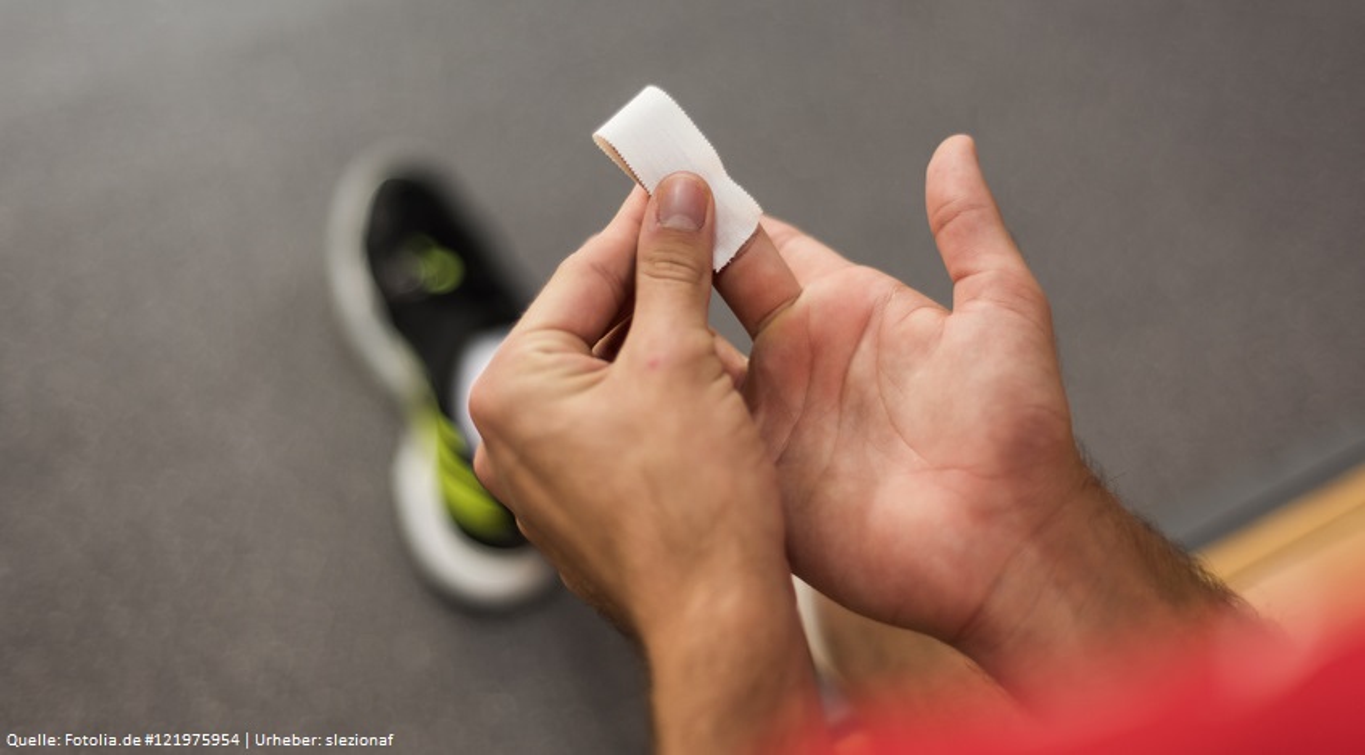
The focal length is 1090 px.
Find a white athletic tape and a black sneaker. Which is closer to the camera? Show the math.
White athletic tape: pixel (672, 152), depth ≈ 37.9 cm
Black sneaker: pixel (430, 363), depth ≈ 58.9 cm
Compare the depths: 37.9 < 58.9
Closer: white athletic tape
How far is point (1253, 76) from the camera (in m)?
0.713
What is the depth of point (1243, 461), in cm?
60.6
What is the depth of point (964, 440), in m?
0.369
